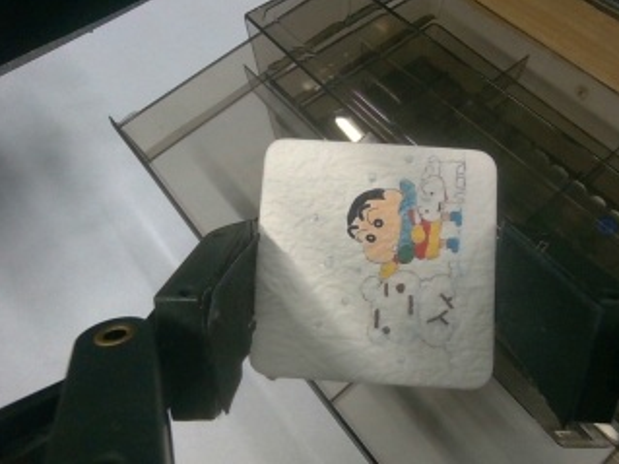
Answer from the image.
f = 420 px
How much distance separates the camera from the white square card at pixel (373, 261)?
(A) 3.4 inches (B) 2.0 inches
(A) 3.4 inches

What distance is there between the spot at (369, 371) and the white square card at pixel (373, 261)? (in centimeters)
2.2 centimeters

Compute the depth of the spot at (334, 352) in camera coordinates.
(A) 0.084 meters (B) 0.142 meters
(A) 0.084 meters

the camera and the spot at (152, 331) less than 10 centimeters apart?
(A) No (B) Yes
(B) Yes

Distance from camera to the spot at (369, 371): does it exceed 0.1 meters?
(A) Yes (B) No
(B) No

